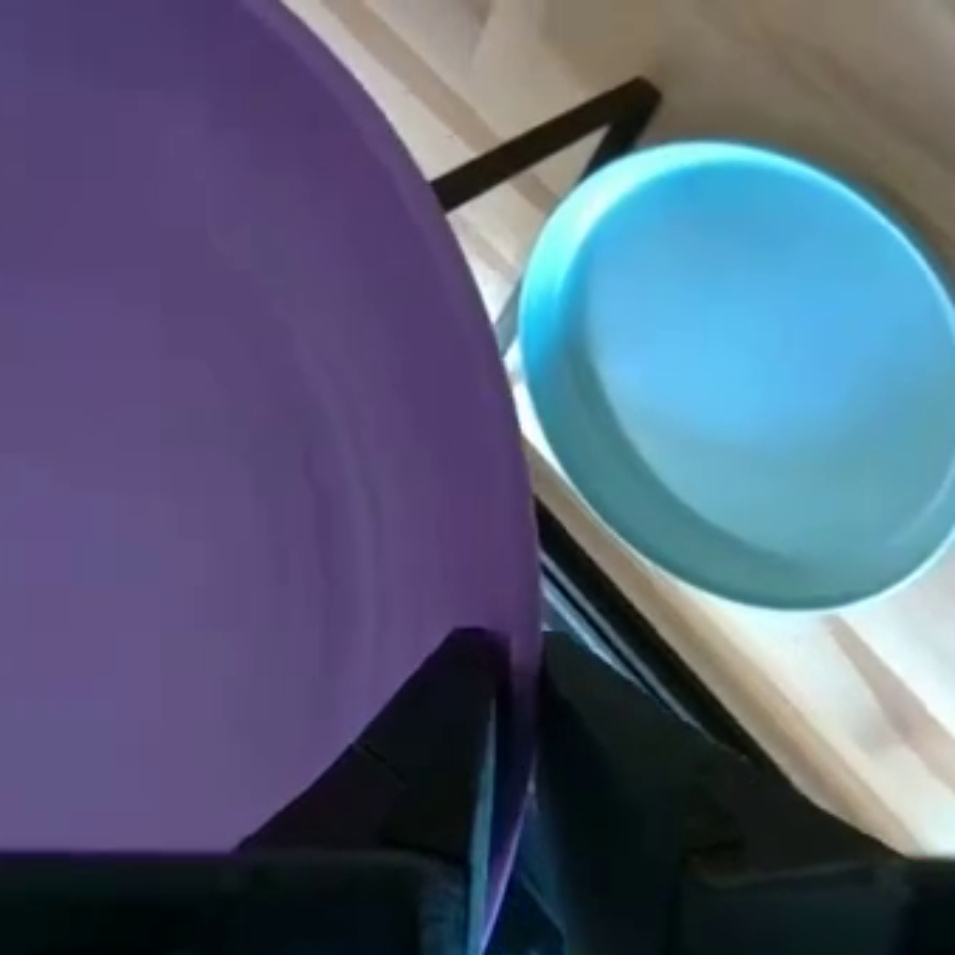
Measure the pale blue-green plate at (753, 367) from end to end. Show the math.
Real size ≈ 18.2 cm
Endpoints: (591, 173), (913, 576)
Apparent size = √((913 − 591)² + (576 − 173)²) = 516 px
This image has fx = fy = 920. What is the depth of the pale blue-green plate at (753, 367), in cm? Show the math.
Distance from the camera = focal length × real size ÷ apparent size = 920 × 18.2 ÷ 516 = 32.4 cm
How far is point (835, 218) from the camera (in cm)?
28.9
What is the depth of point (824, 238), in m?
0.30
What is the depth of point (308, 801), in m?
0.07
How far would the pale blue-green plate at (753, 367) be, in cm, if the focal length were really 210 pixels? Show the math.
Distance from the camera = focal length × real size ÷ apparent size = 210 × 18.2 ÷ 516 = 7.4 cm
